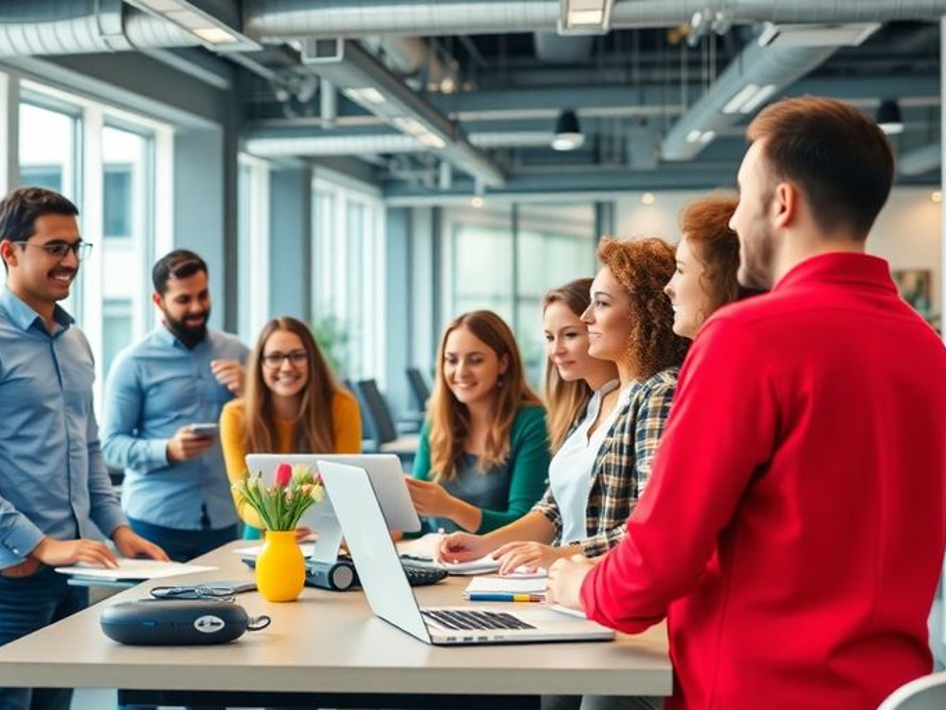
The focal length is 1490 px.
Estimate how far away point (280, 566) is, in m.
2.895
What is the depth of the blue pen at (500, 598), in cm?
277.0
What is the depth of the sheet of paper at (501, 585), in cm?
291.4
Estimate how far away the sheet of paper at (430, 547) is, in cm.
341.0
